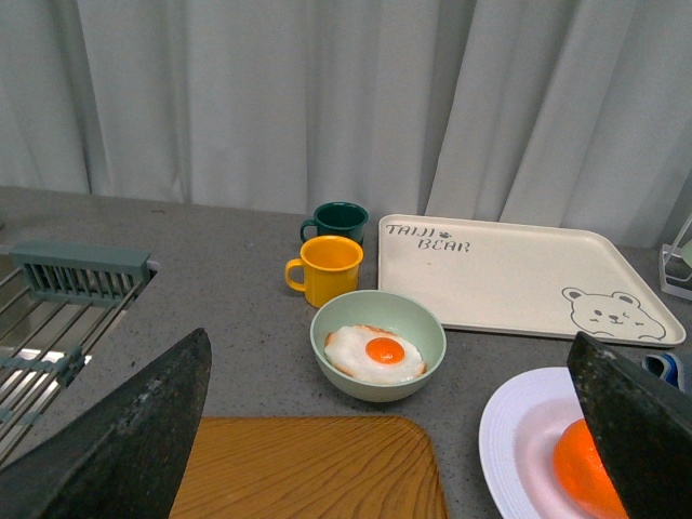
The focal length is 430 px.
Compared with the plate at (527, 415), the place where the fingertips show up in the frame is higher.
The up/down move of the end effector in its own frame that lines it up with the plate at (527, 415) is 25.2 cm down.
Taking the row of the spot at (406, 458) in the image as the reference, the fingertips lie above it.
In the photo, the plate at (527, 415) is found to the right of the gripper.
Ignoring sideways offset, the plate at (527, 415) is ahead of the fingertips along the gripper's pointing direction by 19.5 cm.
